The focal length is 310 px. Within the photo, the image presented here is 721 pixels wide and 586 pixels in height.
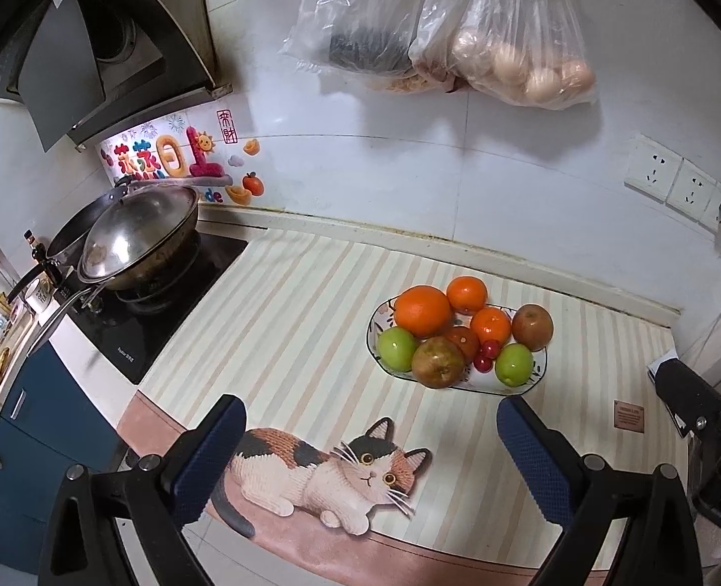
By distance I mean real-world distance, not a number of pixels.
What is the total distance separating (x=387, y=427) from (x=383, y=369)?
0.262ft

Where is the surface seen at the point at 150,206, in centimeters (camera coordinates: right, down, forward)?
(-42.7, -17.9, 50.3)

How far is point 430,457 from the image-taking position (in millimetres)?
349

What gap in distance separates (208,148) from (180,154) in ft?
0.399

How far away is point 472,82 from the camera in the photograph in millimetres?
283

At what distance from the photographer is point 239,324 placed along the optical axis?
1.716 ft

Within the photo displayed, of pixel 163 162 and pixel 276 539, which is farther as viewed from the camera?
pixel 163 162

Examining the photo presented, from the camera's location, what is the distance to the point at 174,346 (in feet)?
1.631

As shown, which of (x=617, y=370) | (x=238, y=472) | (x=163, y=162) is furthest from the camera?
(x=163, y=162)

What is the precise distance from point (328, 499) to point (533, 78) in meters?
0.550

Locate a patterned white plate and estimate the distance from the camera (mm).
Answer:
(536, 382), 371 mm

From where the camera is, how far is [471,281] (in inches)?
17.13

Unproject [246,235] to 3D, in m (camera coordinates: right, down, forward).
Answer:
(-0.274, -0.139, 0.700)

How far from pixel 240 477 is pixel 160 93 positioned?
67.9cm

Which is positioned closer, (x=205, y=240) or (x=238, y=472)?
(x=238, y=472)

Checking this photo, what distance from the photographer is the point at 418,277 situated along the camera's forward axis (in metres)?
0.563

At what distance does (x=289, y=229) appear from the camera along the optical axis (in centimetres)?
69.1

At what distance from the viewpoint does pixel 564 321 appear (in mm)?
466

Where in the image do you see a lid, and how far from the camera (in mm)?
(137,244), 451 mm
